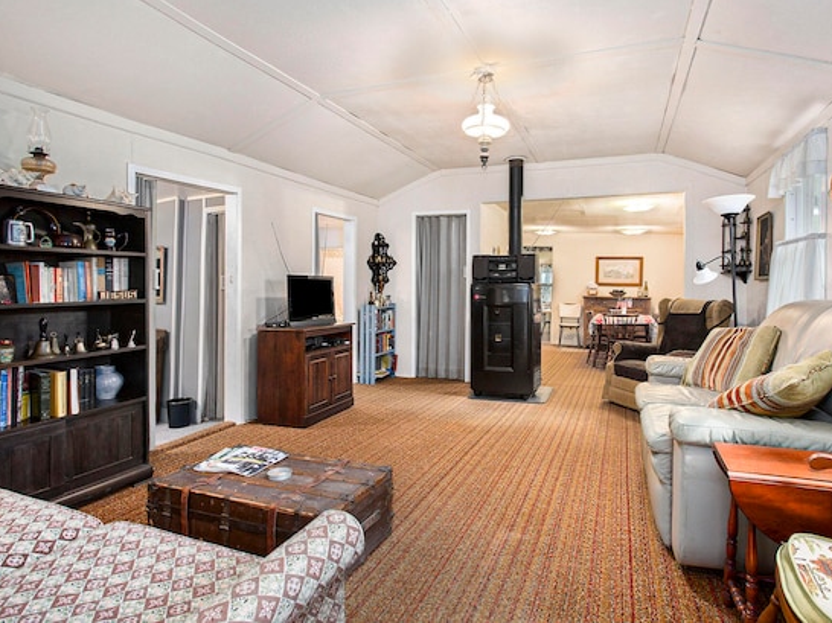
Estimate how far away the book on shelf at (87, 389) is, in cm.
285.7
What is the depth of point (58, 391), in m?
2.64
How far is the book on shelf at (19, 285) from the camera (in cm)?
251.2
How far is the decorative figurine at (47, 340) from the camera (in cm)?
262.5
